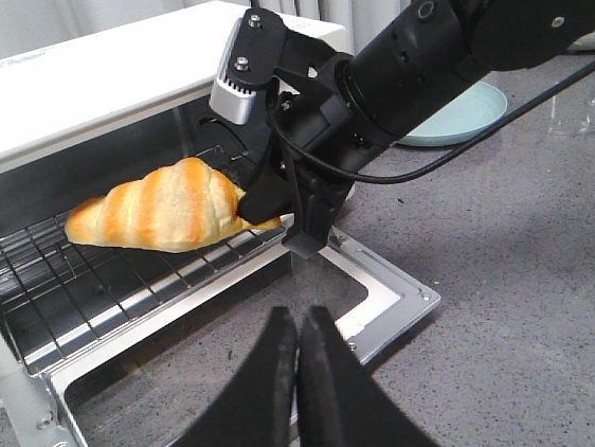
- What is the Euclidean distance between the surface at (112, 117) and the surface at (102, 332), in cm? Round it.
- around 17 centimetres
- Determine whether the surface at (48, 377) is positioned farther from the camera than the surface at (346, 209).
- no
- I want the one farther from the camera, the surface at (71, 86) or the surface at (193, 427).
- the surface at (71, 86)
